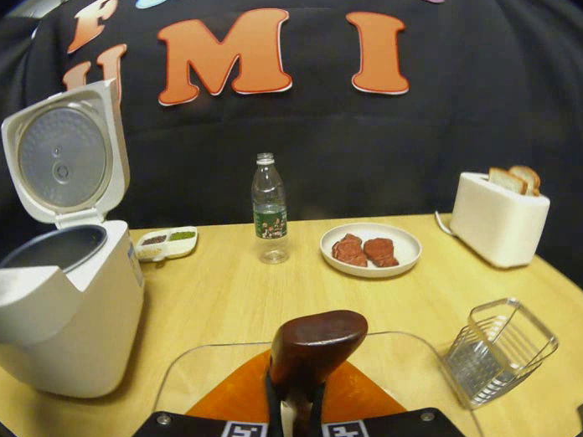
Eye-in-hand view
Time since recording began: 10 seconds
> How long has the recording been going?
It has been going for 10 seconds.
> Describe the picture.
A gripper holding a dark brown handle is over a light wooden table with an open rice cooker, a small condiment dish, a plastic bottle, a plate of meat, a toaster with bread and a wire basket, in front of a black cloth with orange letters.
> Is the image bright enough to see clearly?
Yes, the table and the objects on it are well lit and easy to see.
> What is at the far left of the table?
It is a white rice cooker with its lid open.
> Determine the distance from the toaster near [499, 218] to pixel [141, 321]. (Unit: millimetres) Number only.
646
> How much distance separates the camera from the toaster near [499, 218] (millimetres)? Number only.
385
